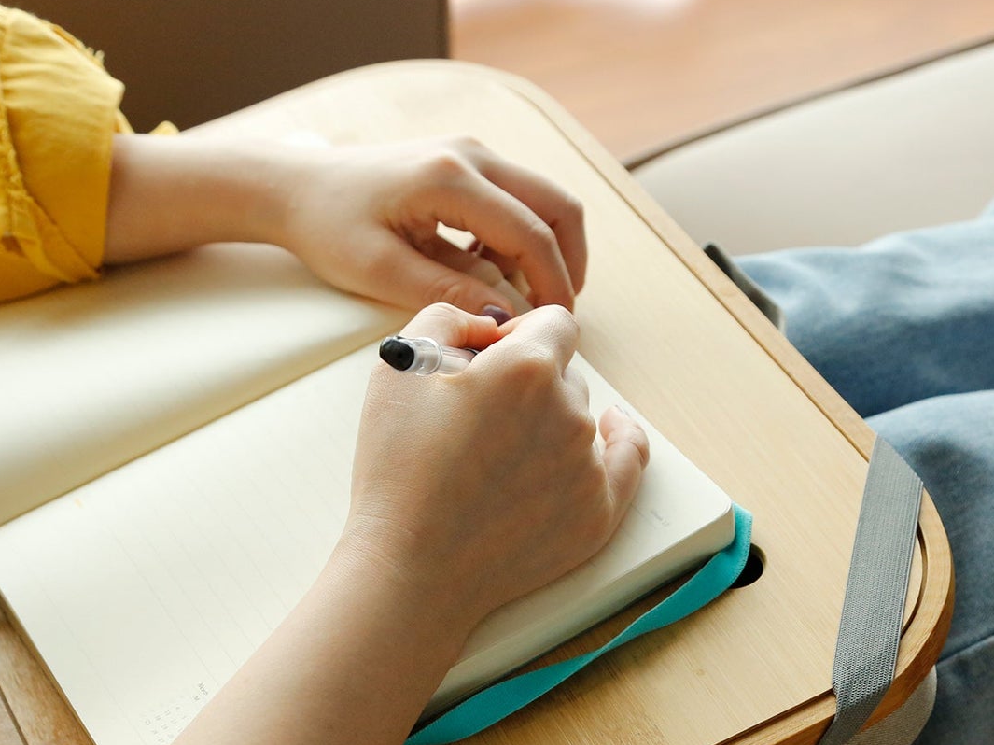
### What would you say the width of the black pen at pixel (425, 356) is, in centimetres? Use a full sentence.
From the image, the width of the black pen at pixel (425, 356) is estimated at 1.1 cm.

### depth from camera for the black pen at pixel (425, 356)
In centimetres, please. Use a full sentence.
Looking through the camera, the black pen at pixel (425, 356) is about 57.5 cm away.

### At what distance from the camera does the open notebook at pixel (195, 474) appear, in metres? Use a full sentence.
The distance between the lens and the open notebook at pixel (195, 474) is 0.610 m.

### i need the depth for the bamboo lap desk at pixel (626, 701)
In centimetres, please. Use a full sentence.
The bamboo lap desk at pixel (626, 701) has a depth from the camera of 55.8 cm.

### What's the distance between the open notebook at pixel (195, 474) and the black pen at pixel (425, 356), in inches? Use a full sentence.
A string stretched from the open notebook at pixel (195, 474) to the black pen at pixel (425, 356) would measure 3.4 in.

